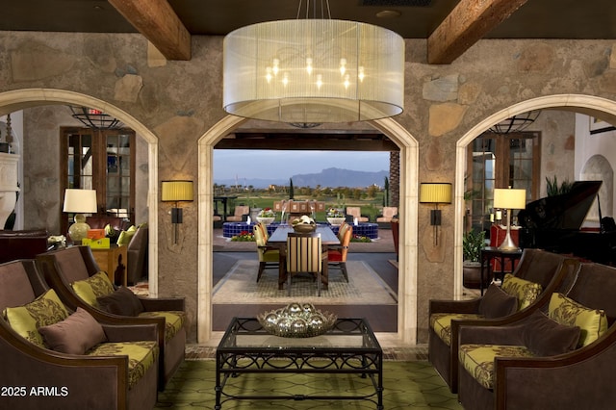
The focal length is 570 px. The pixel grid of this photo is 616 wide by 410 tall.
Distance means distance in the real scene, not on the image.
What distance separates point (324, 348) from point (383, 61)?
185 centimetres

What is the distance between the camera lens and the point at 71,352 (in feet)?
11.0

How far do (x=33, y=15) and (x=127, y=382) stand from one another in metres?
3.57

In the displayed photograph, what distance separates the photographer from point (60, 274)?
4.07 meters

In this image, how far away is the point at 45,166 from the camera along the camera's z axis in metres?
11.6

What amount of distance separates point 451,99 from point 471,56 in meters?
0.48

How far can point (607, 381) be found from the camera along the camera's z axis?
3.28m

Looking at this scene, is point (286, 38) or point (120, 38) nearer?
point (286, 38)

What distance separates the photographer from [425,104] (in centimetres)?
573

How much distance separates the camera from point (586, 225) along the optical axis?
11.0m

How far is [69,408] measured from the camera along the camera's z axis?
316cm

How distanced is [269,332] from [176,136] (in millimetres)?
2498

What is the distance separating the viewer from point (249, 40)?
10.2 ft

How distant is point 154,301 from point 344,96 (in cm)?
283

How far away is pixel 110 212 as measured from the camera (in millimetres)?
11727

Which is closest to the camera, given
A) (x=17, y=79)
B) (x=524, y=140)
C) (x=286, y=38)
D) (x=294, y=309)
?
(x=286, y=38)

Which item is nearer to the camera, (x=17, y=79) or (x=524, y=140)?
(x=17, y=79)

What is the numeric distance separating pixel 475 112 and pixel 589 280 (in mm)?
2403

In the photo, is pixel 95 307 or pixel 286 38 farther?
pixel 95 307

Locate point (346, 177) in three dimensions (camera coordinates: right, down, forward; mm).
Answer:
(1865, -1346, 28000)

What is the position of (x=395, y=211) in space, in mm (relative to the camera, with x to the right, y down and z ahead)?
(2950, 212, 19328)

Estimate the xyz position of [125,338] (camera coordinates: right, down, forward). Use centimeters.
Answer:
(-127, 93, 397)

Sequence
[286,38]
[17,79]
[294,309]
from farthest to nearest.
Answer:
1. [17,79]
2. [294,309]
3. [286,38]
